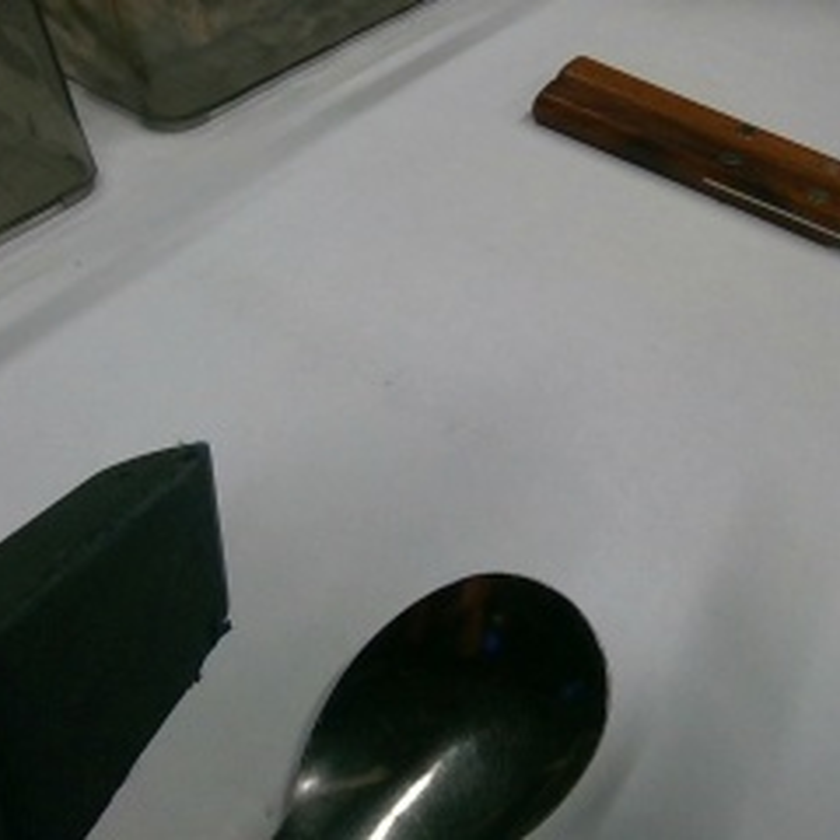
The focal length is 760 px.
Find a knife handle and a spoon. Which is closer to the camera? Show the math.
Knife handle: at (687, 141), depth ≈ 22.1 cm
Spoon: at (456, 736), depth ≈ 10.5 cm
Compare the depths: 10.5 < 22.1
Closer: spoon
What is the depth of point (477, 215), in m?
0.205
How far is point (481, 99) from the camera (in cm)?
24.0
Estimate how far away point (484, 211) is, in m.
0.206
